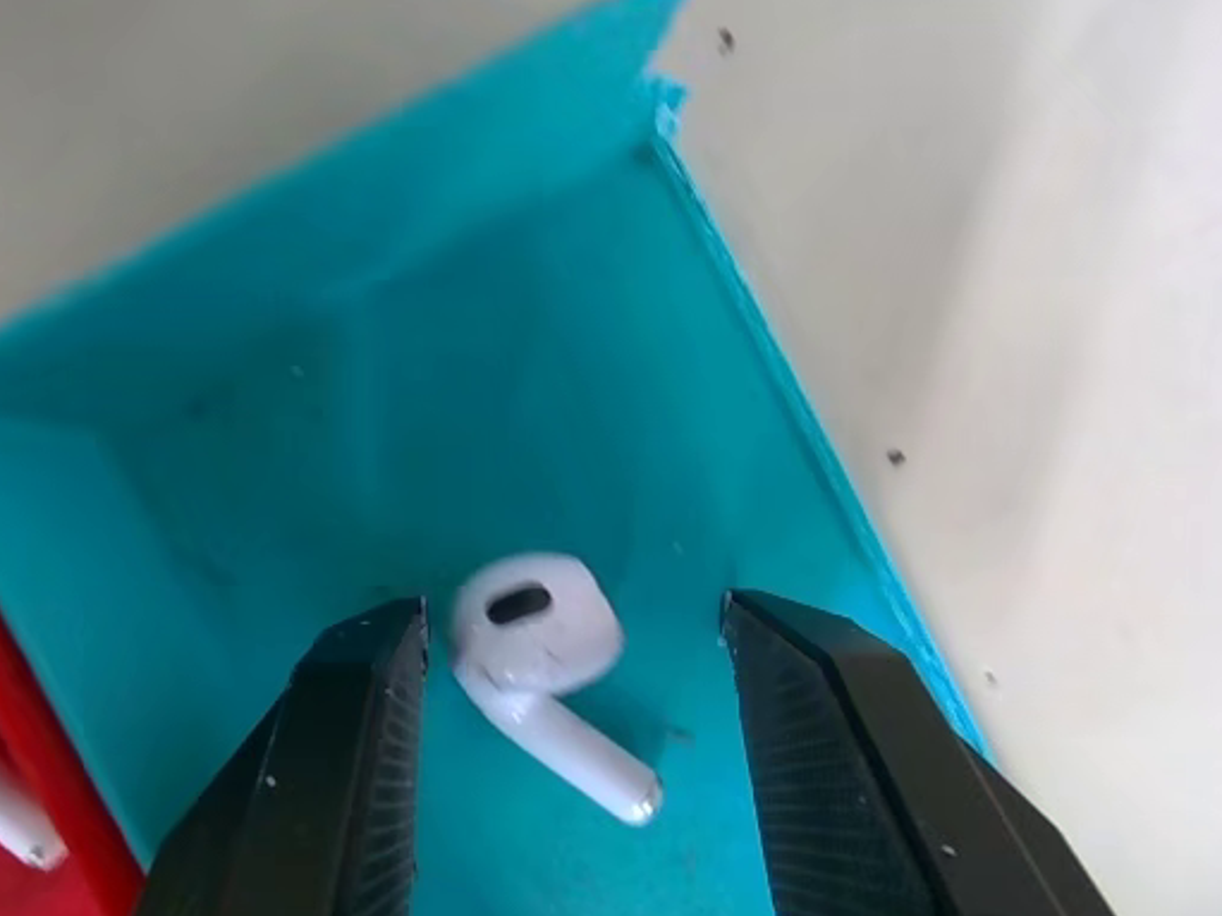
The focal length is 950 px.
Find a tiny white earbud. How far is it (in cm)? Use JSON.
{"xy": [536, 644], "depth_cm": 9.6}
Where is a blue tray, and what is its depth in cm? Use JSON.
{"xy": [259, 429], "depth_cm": 10.6}
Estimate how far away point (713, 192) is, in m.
0.109
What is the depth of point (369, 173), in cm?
7.8
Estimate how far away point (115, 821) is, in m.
0.079
